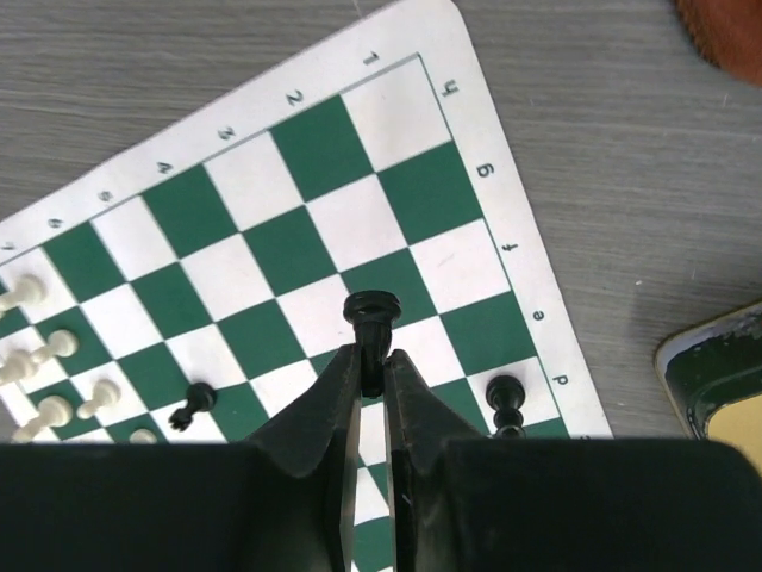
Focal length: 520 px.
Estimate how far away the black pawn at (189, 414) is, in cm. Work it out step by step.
Physical span ≈ 2.8 cm
Endpoints: (180, 431), (208, 385)
Span in pixels = √((208 - 180)² + (431 - 385)²) = 54 px
Distance from the camera = focal length × physical span / span in pixels = 520 × 2.8 / 54 = 27.0 cm
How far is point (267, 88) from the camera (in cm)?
22.6
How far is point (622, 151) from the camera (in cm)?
21.2
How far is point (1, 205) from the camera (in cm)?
27.1
